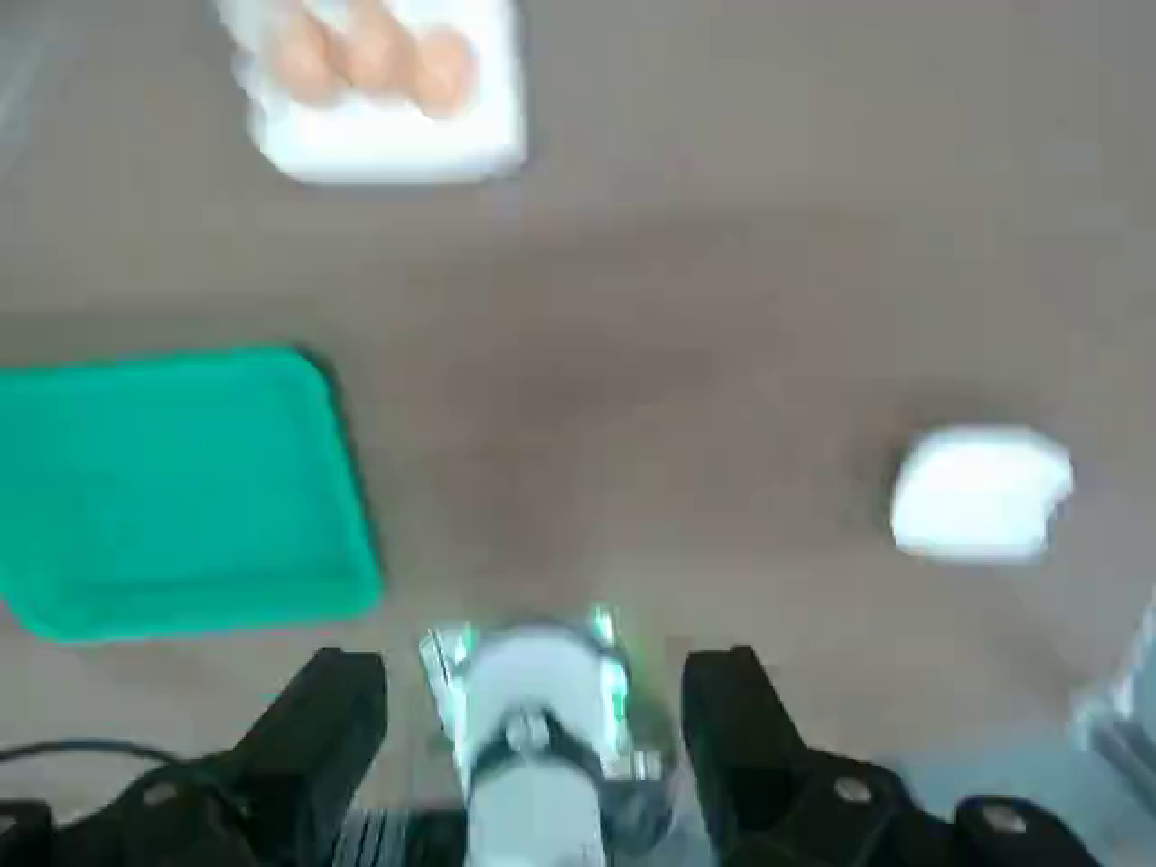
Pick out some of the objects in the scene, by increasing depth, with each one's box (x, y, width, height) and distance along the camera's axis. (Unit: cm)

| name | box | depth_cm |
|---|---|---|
| brown egg | [269, 9, 72, 96] | 42.9 |
| brown egg | [343, 0, 71, 92] | 43.1 |
| brown egg | [410, 27, 67, 90] | 44.0 |
| white object | [219, 0, 308, 184] | 46.1 |
| green plastic tray | [0, 347, 381, 294] | 59.7 |
| white object | [890, 426, 183, 138] | 61.5 |

